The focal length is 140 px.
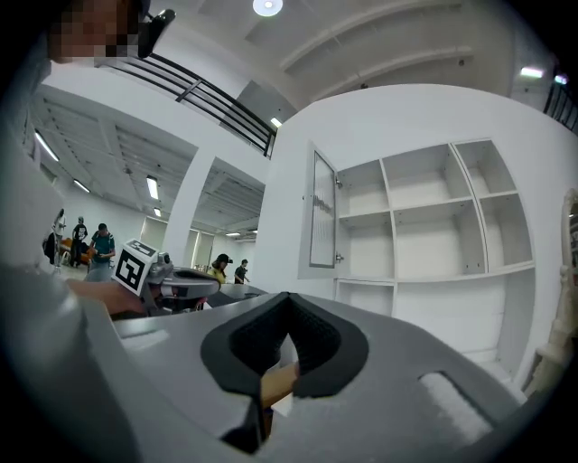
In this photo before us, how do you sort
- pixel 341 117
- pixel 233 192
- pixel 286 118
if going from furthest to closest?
1. pixel 286 118
2. pixel 233 192
3. pixel 341 117

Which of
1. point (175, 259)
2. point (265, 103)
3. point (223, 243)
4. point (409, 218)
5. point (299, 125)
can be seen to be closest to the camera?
point (409, 218)

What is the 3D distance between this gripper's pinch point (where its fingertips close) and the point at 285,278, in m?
1.087

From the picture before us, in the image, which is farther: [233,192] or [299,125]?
[233,192]

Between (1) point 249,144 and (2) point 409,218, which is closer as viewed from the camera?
(2) point 409,218

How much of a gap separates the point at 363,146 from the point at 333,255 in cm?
93.2

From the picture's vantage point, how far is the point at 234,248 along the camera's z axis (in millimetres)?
5215

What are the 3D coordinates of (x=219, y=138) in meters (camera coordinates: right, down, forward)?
(-0.822, -1.053, 1.315)

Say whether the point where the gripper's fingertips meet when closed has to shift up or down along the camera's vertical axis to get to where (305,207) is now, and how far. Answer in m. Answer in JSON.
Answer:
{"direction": "up", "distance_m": 0.135}

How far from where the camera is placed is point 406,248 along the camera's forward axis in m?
0.618

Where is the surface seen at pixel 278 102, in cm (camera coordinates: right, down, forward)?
(-32.7, -372.0, 315.5)

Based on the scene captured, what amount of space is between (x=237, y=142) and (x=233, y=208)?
1.760 metres

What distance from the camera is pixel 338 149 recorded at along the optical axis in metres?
1.098

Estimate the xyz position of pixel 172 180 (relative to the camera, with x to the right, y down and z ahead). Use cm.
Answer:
(-218.0, -90.7, 199.0)

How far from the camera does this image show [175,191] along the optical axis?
2.363 metres

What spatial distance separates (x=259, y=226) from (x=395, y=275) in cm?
140.1

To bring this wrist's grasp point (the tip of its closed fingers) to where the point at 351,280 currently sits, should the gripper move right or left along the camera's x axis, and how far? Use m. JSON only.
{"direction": "right", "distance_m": 0.294}

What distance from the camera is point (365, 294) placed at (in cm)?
72.3

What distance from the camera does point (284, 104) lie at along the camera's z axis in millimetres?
3218

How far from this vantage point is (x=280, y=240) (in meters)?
1.297

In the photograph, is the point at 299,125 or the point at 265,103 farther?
the point at 265,103

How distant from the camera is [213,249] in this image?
532.6cm

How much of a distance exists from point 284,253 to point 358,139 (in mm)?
1203

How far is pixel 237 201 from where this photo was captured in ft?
8.695

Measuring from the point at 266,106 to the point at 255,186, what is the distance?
339.0cm

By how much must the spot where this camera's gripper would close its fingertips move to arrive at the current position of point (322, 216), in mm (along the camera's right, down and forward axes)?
(154, -110, 487)

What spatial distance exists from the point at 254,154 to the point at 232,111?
106.8cm
